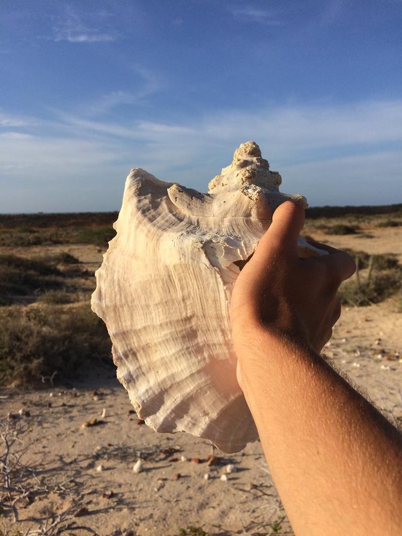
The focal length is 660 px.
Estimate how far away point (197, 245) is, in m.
0.458
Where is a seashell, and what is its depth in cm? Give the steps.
Location: (186, 293)
Edges: (169, 431), (242, 143)
Size in pixels = √((242 - 169)² + (431 - 143)²) = 297 px
Physical size ≈ 22.0 cm
Depth = focal length × physical size / size in pixels = 660 × 22.0 / 297 = 48.9 cm
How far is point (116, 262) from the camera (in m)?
0.516
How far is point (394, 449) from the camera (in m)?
0.324
